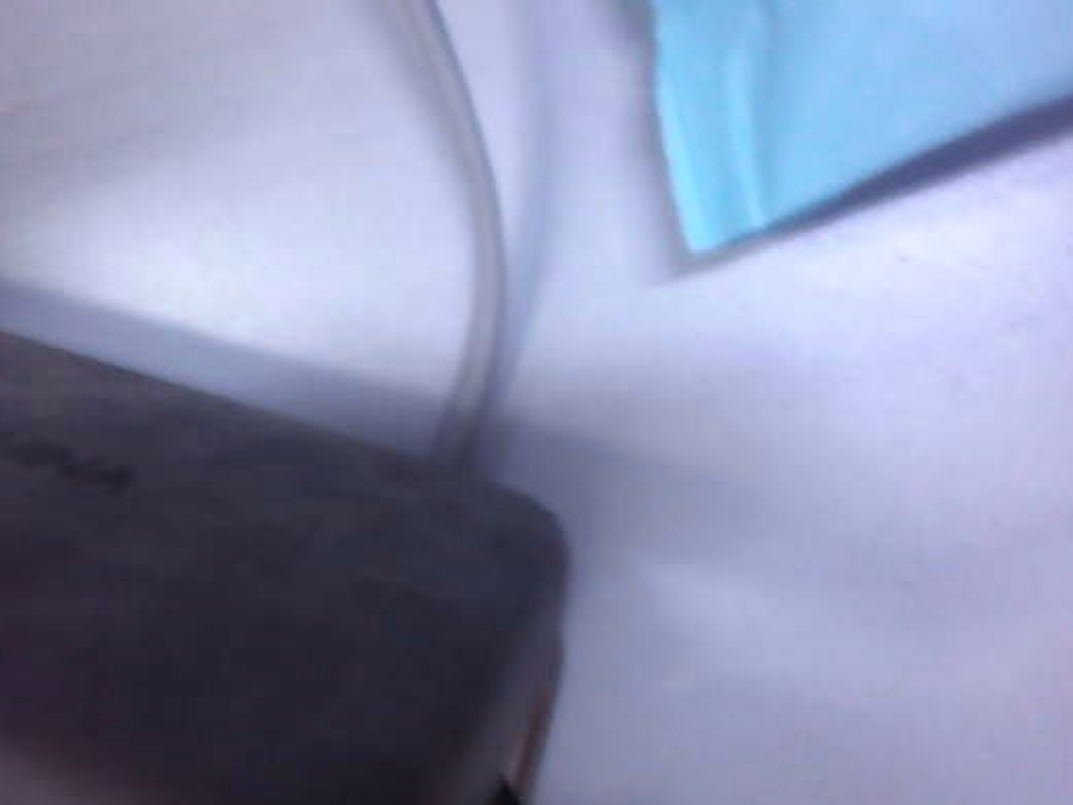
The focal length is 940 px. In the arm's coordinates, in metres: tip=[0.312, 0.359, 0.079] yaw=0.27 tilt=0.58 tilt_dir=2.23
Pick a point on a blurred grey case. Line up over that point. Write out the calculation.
Blurred grey case: at (142, 608)
Spot straight below the gripper: (452, 649)
Gap right in the image ≈ -0.008 m
Gap up in the image ≈ 0.021 m
Image right, in the arm's axes = (cos(yaw), sin(yaw)) = (cos(0.27), sin(0.27)) = (0.964, 0.267)
Image up, in the arm's axes = (-sin(yaw), cos(yaw)) = (-0.267, 0.964)
Move = gap right × image right + gap up × image up = -0.008 × (0.964, 0.267) + 0.021 × (-0.267, 0.964) = (-0.013, 0.018) m
Target = tip + move = (0.312, 0.359) + (-0.013, 0.018) = (0.299, 0.377) m
Length of the move = √((-0.013)² + 0.018²) = 0.022 m
Lined up to begin with (within 0.02 m)? 0.022 ≥ 0.02, so no
